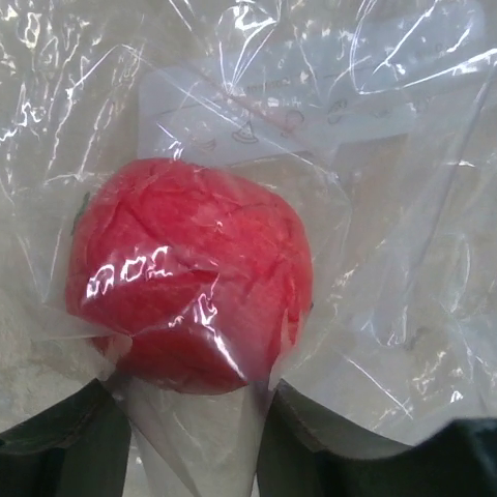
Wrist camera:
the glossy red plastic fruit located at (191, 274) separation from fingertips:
2.2 in
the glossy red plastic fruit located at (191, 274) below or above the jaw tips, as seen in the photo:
above
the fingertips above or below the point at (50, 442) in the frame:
above
